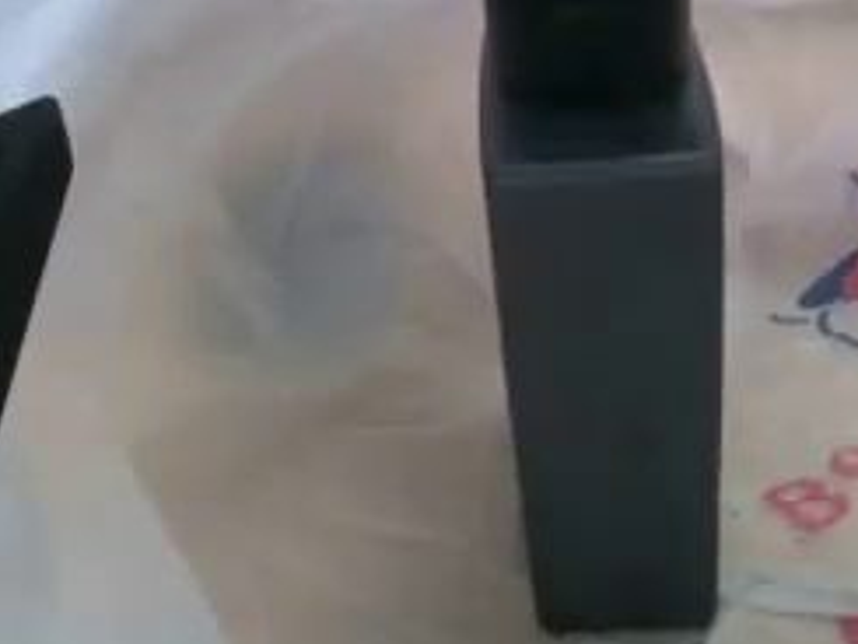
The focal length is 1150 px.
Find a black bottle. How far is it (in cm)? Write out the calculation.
Pixel: (600, 127)
Opposite edges: (488, 222), (719, 213)
Size in the image = sqrt((719 - 488)^2 + (222 - 213)^2) = 231 px
Actual size: about 3.3 cm
Depth = focal length * actual size / size in the image = 1150 * 3.3 / 231 = 16.4 cm
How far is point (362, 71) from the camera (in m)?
0.252
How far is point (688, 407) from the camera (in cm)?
17.8
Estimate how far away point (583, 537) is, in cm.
19.5
